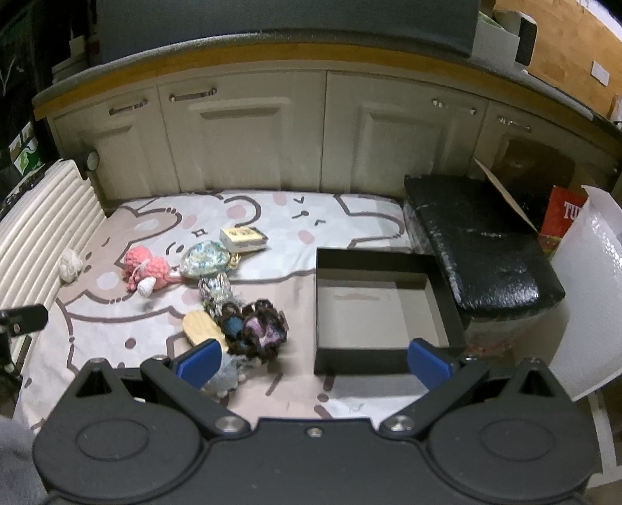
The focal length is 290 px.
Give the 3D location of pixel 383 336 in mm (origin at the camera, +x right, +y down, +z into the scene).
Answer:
(97, 99, 404)

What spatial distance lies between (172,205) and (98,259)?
218mm

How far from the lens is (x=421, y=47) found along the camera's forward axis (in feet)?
1.198

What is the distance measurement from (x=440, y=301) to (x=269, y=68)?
497mm

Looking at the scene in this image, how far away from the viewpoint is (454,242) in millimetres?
446

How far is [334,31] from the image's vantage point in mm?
356

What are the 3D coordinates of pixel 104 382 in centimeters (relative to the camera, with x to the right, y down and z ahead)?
(-6.5, 3.5, 6.6)

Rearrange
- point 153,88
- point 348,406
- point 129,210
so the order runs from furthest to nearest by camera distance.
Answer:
point 129,210 > point 153,88 > point 348,406

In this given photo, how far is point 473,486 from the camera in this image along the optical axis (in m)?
0.034

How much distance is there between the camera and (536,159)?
0.530 meters

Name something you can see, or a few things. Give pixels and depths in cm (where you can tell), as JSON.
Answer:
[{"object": "knotted rope toy", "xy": [216, 289]}, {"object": "rug", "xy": [117, 311], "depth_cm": 40.6}, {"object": "ribbed white suitcase", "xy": [35, 218]}, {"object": "wooden brush", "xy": [200, 328], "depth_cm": 37.1}]

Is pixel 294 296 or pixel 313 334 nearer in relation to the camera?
pixel 313 334

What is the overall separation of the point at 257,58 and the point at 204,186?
0.340 m

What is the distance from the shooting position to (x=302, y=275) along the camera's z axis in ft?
1.572

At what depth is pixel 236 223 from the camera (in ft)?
1.874

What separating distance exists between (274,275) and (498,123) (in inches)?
22.79

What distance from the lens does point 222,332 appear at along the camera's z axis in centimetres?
36.4

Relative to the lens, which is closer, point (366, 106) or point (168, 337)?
point (168, 337)
